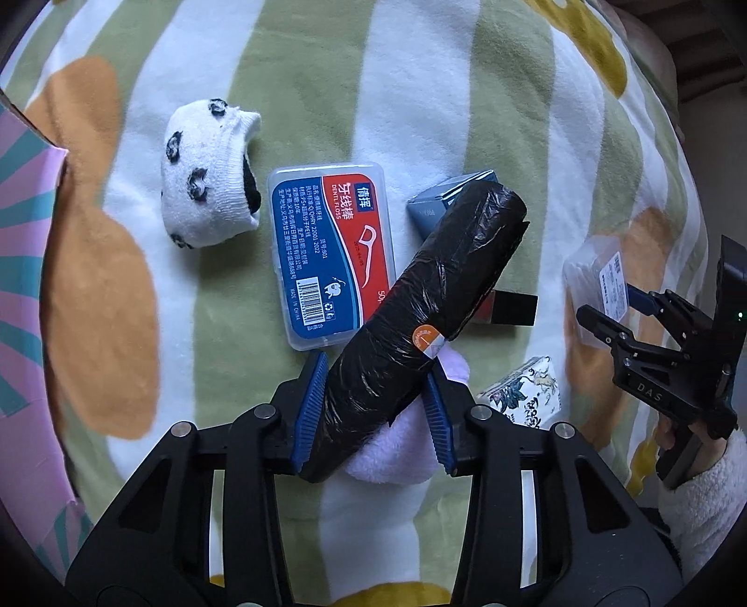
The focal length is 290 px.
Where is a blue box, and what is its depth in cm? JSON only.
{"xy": [426, 207], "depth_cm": 13.4}
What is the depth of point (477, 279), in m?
0.097
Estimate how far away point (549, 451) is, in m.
0.059
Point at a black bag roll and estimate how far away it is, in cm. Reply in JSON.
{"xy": [382, 367], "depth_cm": 9.8}
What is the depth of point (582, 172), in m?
0.170
